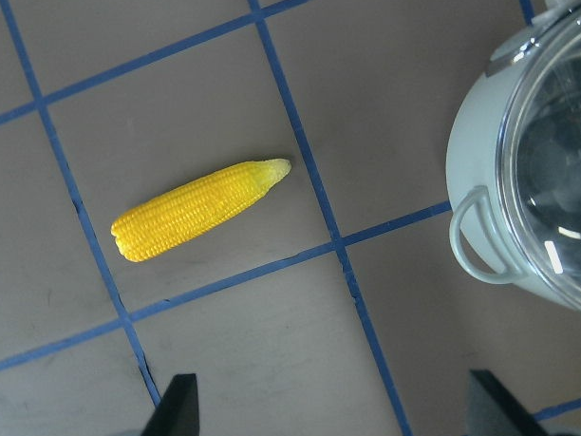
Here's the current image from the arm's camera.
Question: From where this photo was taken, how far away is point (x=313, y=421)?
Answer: 45.8 centimetres.

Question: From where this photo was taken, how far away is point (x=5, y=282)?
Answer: 47.2 centimetres.

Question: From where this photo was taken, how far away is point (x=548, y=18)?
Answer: 28.8 centimetres.

